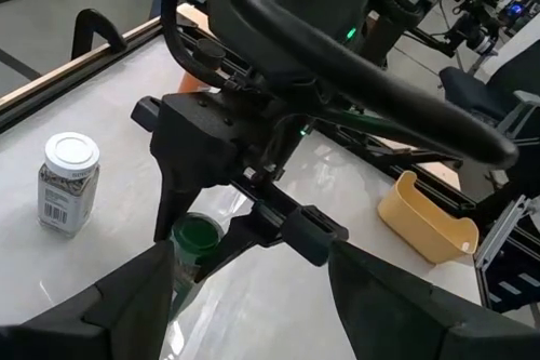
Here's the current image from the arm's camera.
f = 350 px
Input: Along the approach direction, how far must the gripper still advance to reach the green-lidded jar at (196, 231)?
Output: The green-lidded jar at (196, 231) is 0.151 meters ahead.
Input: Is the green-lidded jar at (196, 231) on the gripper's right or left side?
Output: For the green-lidded jar at (196, 231), it's left.
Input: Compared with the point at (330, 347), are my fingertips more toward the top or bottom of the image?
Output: The fingertips are closer to the top edge than the point at (330, 347).
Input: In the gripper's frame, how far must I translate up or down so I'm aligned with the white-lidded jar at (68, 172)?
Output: Move the gripper 0.025 meters down.
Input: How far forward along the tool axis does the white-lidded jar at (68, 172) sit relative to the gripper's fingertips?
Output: Approximately 0.186 meters.
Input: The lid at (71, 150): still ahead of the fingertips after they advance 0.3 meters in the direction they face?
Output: no
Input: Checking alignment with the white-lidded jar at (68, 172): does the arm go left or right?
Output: Looks like left.
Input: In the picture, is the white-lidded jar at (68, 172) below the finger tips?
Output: No.
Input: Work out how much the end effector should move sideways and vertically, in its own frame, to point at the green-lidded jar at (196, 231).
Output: The gripper should go 0.032 meters left and 0.063 meters down.
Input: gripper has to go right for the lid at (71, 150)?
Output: no
